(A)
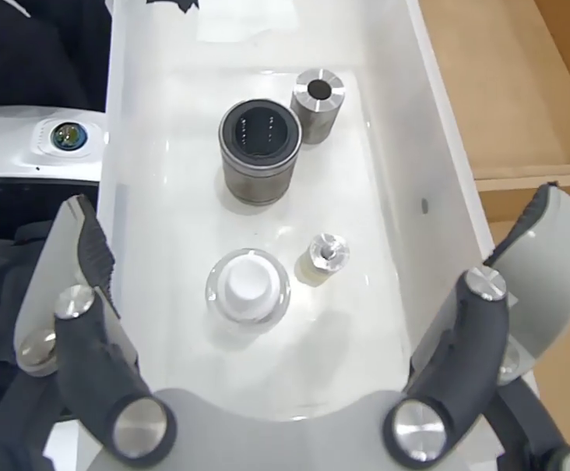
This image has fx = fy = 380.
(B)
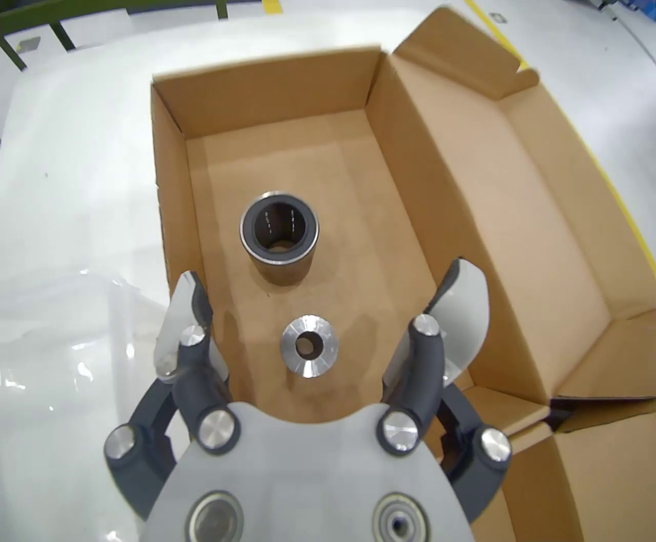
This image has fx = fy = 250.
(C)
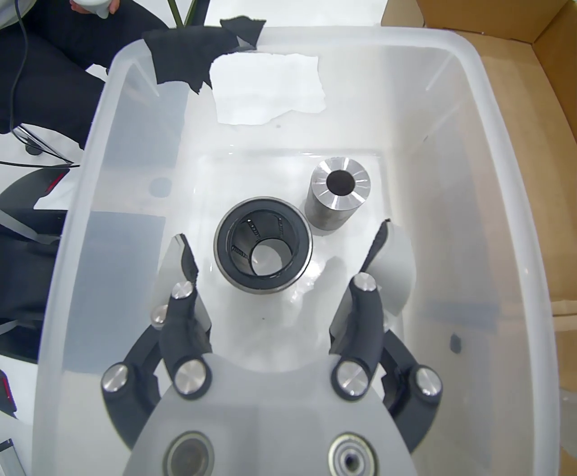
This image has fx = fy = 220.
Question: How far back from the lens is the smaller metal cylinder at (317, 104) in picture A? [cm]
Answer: 25.1

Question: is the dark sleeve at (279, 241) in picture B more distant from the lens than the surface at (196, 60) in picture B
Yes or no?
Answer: no

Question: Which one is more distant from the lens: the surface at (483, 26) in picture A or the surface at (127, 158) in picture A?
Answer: surface at (483, 26) in picture A

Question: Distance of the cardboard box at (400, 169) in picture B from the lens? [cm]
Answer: 23.9

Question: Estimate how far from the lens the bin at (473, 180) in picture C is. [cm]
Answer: 9.9

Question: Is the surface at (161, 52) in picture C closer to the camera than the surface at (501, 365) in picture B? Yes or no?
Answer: yes

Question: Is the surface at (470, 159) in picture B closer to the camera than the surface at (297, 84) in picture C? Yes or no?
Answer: no

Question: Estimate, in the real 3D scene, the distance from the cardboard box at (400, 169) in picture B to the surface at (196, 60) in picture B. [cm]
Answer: 28.4

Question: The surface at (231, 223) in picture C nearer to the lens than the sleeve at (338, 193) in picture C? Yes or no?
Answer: yes

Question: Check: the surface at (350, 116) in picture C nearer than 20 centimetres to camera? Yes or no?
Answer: yes

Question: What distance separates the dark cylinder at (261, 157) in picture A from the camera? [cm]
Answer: 22.0

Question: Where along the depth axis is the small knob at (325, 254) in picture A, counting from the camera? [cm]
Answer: 23.2

